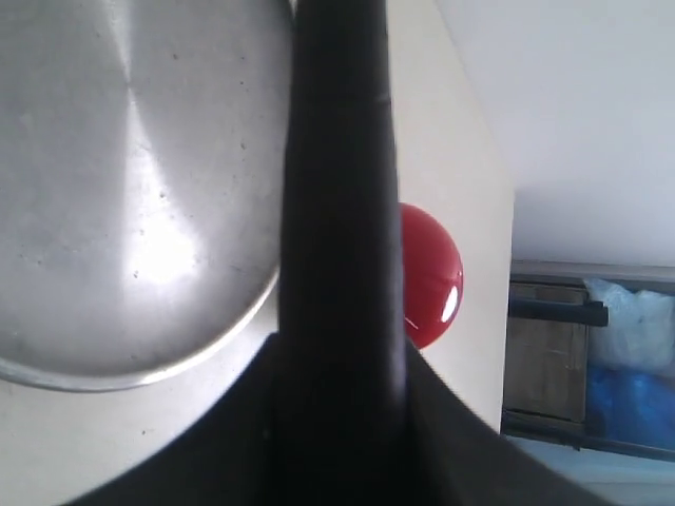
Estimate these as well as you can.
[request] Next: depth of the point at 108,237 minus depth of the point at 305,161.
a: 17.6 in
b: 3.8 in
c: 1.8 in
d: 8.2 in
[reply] b: 3.8 in
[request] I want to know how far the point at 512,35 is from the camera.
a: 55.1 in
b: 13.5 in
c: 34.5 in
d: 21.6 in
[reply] d: 21.6 in
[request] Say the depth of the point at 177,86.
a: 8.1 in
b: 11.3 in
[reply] a: 8.1 in
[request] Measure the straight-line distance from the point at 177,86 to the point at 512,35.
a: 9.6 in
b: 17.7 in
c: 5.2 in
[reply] b: 17.7 in
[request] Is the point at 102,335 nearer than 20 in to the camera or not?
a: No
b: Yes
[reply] b: Yes
